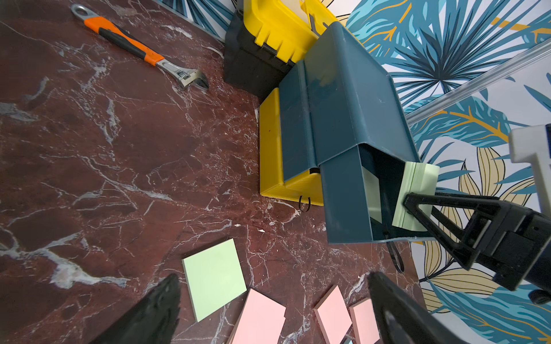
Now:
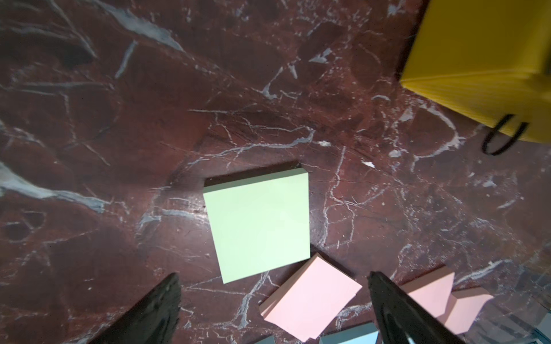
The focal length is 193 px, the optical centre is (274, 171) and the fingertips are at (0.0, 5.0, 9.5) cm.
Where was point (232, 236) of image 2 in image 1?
[200, 283]
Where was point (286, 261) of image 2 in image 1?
[233, 297]
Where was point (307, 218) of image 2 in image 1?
[239, 268]
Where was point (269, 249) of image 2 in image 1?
[221, 289]
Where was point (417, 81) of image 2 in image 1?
[264, 192]
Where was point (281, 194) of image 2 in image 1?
[222, 253]
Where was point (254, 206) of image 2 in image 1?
[209, 262]
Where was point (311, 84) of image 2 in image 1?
[225, 202]
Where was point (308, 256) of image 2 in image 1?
[246, 290]
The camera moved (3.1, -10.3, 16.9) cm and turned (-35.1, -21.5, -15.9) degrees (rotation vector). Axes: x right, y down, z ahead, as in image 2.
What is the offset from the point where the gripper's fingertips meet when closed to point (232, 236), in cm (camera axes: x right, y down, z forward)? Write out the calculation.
In image 1: (200, 283)
Lens distortion: small, but non-square pixels can throw off triangulation
Depth ≈ 14.8 cm
Right of the camera ≈ -3.2 cm
Down from the camera ≈ 4.6 cm
Offset = (right, down, depth) - fingertips = (-3.2, 4.6, 14.8) - (0.0, 5.0, 9.5) = (-3.2, -0.4, 5.3) cm
Between the fingers? no
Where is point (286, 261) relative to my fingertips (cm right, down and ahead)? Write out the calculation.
In image 1: (233, 297)
Lens distortion: small
With the camera's turn undone = (233, 297) rotated by (35.1, 21.5, 15.9) degrees = (296, 160)
Shift in y = 160 - 261 = -101 px
Pixels from centre = 160 - 171 = -11 px
Depth = (focal length × move down - pixels from centre × move ahead) / shift = (193 × (-10.3) - (-11) × 16.9) / (-101) = (-1987.9 - (-185.9)) / (-101) = -1802 / (-101) = 17.8 cm
Right of the camera ≈ 1.1 cm
Down from the camera ≈ 7.8 cm
Offset = (right, down, depth) - fingertips = (1.1, 7.8, 17.8) - (0.0, 5.0, 9.5) = (1.1, 2.8, 8.3) cm
Between the fingers? no
